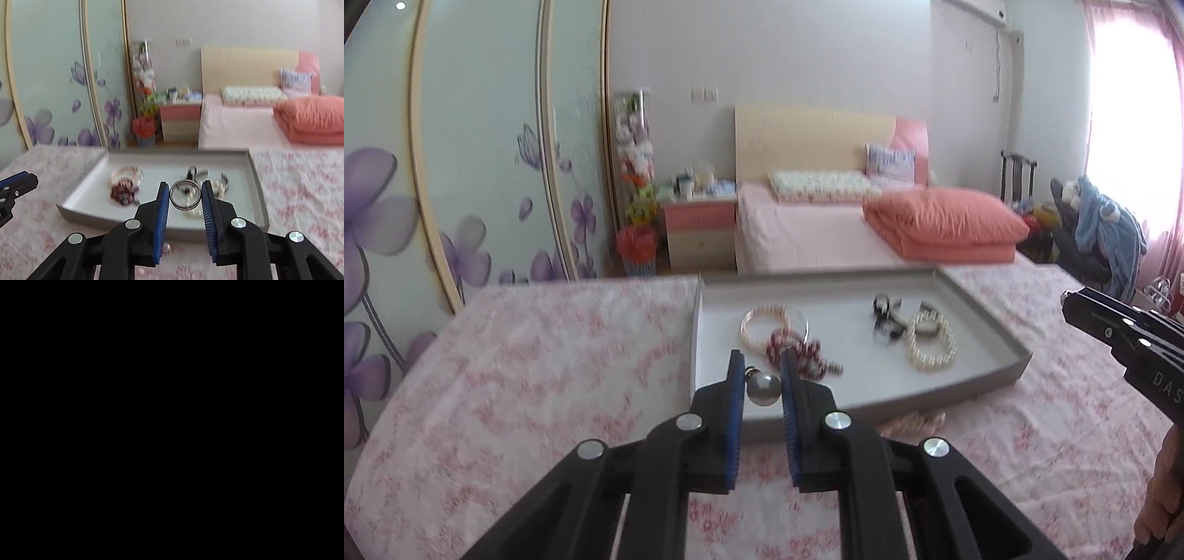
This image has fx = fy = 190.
Seen from the camera, the pink floral bedspread at pixel column 325, row 202 lies at a depth of 0.8ft.
The camera is separated from the spot at column 212, row 17 by 6.0ft.
Straight-line distance, the spot at column 210, row 122 to the pink floral bedspread at pixel column 325, row 202: 4.1ft.
Behind the spot at column 238, row 163, at a greater camera distance, sits the spot at column 149, row 126, by 5.5ft.
In this image, the spot at column 42, row 84 is behind the spot at column 304, row 224 by roughly 2.6ft.
A string stretched from the spot at column 212, row 17 to the spot at column 304, row 224 would measure 7.3ft.
Of the spot at column 210, row 122 and the spot at column 171, row 68, the camera is farther from the spot at column 171, row 68.
